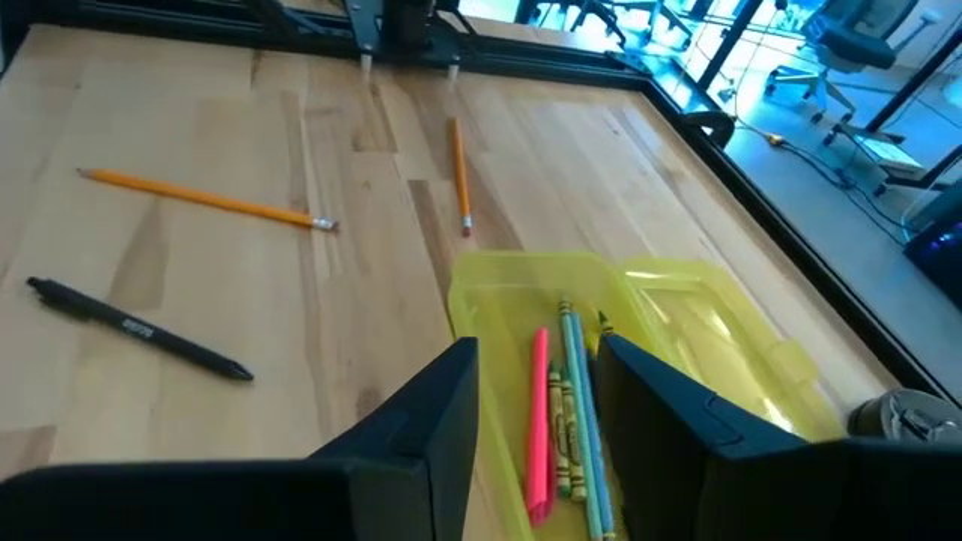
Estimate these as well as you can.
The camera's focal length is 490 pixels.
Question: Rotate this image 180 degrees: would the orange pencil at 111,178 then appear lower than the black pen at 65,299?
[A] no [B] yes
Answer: B

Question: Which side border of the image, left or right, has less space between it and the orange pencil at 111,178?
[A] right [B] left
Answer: B

